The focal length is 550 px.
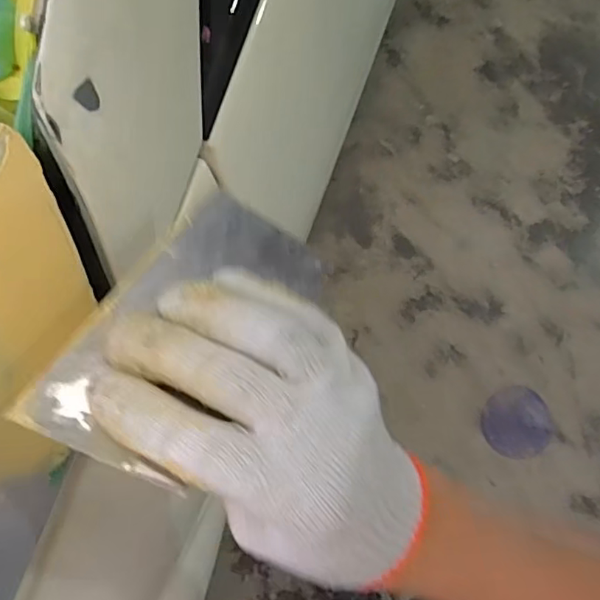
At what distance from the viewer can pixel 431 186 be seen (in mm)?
1202

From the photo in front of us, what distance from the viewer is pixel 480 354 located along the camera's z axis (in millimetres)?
1167

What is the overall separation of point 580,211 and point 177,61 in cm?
114.2

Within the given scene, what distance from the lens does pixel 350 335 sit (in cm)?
115.1

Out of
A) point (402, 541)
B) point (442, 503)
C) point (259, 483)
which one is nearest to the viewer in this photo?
point (259, 483)

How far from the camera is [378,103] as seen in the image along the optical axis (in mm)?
1197

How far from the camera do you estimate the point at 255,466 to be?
0.674 ft

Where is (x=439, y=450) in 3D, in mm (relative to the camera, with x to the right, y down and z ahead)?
(280, 301, 1128)

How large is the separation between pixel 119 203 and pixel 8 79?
0.257ft

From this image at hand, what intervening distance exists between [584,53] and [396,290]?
73.0 cm

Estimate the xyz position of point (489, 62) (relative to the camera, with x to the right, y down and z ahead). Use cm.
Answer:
(43.6, -55.0, 125.1)

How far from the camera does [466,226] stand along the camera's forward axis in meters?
1.192

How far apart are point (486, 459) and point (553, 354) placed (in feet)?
0.867

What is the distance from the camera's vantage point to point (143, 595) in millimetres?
440

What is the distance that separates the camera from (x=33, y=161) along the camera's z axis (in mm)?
242

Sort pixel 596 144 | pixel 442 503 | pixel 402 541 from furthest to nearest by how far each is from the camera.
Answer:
pixel 596 144 > pixel 442 503 > pixel 402 541

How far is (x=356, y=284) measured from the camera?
1.154m

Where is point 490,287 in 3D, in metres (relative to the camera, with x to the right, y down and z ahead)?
(0.406, -0.028, 1.184)

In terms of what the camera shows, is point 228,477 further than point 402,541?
No

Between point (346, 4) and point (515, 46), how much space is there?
3.324ft

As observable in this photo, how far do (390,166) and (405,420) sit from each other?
0.543 metres

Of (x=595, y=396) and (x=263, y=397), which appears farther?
(x=595, y=396)

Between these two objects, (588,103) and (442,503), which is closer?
(442,503)
